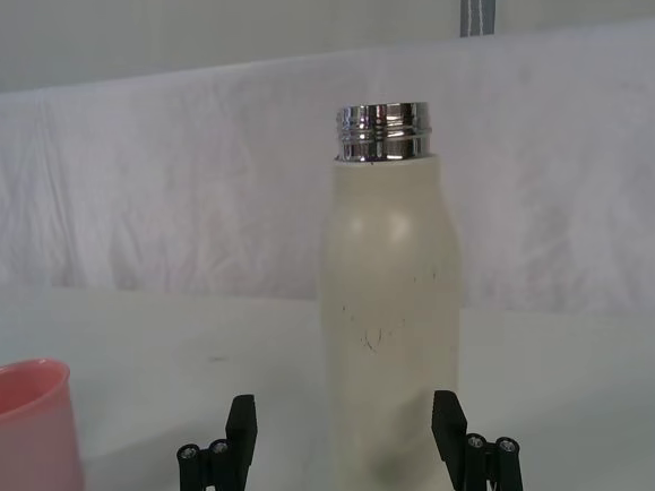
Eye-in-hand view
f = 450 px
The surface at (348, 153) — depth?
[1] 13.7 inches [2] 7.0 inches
2
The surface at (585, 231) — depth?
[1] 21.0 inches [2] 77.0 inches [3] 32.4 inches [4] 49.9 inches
1
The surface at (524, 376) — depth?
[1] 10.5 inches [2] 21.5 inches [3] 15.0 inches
3
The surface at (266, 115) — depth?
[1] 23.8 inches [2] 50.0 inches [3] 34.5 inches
1
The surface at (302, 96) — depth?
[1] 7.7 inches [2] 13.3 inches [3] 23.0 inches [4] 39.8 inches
3
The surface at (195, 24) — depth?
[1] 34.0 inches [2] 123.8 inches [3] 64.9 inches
1
